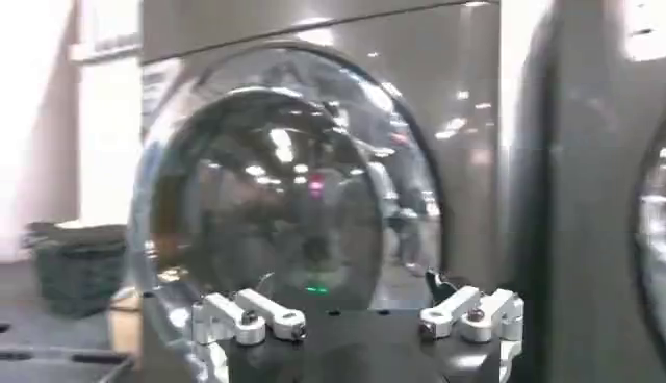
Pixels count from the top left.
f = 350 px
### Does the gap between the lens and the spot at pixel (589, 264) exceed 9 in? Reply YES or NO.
YES

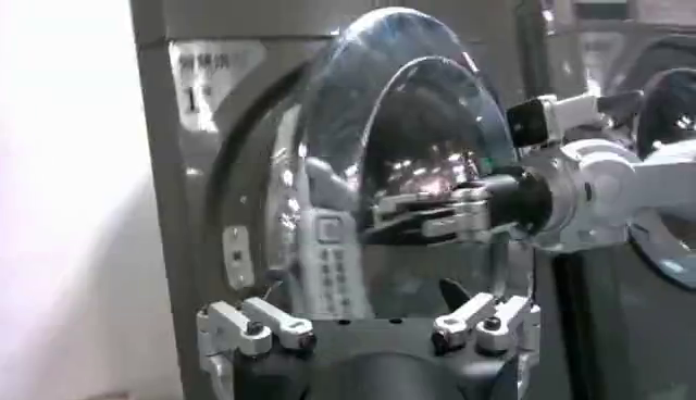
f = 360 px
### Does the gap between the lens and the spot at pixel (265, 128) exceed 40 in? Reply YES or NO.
NO

